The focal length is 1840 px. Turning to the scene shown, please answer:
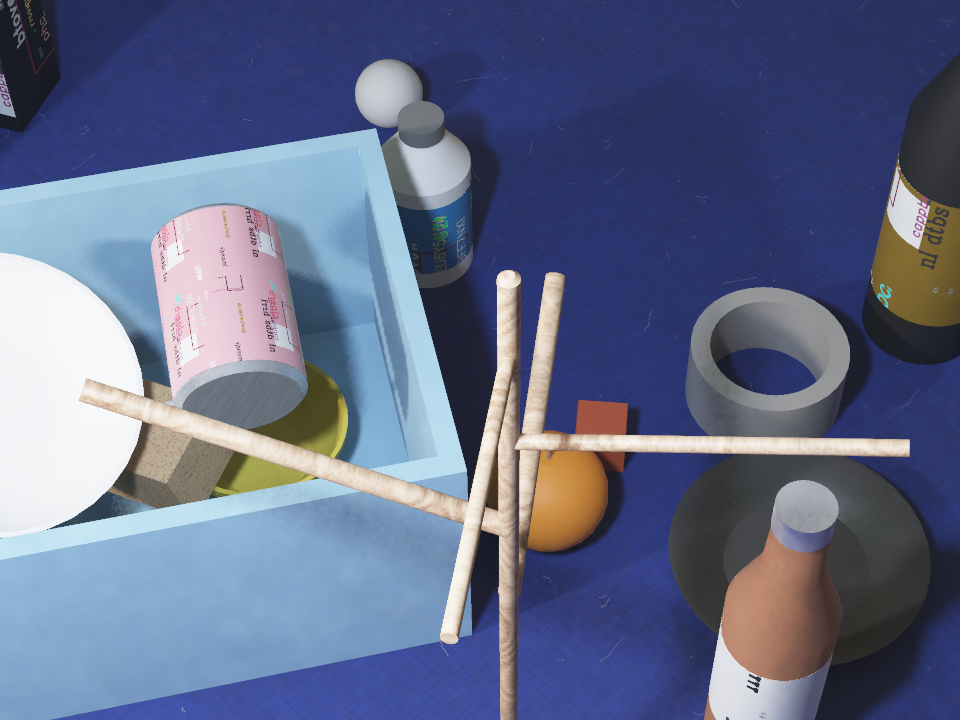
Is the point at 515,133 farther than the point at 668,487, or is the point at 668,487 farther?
the point at 515,133

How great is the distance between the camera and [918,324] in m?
1.188

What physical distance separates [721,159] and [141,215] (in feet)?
1.454

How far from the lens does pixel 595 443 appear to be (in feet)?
2.232

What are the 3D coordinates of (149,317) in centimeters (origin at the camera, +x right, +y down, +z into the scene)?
(-21.3, -2.7, 118.9)

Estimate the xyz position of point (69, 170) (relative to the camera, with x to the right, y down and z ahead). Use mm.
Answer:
(-298, -137, 1338)

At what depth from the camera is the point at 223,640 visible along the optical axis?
1040 mm

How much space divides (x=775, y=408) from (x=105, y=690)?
435 mm

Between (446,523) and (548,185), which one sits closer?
(446,523)

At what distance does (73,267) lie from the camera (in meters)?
1.138

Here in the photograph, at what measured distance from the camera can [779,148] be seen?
1.343 metres

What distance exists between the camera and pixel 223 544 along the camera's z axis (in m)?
0.966

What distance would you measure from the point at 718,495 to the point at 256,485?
288mm

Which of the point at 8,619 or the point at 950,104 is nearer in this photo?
the point at 8,619

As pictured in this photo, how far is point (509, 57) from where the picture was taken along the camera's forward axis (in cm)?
140.7

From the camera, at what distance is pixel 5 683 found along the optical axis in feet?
3.360

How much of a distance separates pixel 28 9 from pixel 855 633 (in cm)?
72.4

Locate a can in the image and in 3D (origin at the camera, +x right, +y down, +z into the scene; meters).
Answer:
(228,315), at (-0.136, -0.024, 0.996)
